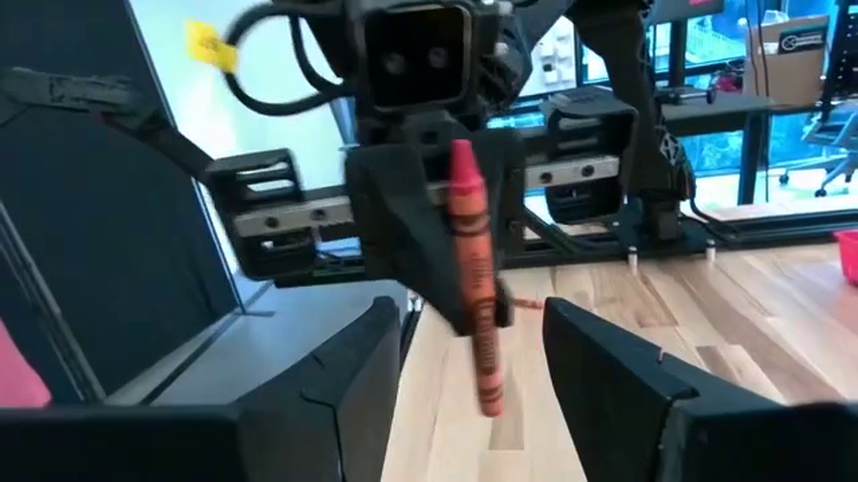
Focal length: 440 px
Is the gripper's aim off the red-orange crayon at pixel (469,198) by no more than 0.015 metres? Return a boolean.

False

what is distance of the red-orange crayon at pixel (469,198) to the camera
Give it in m. Tell me briefly.

The red-orange crayon at pixel (469,198) is at a depth of 0.103 metres.

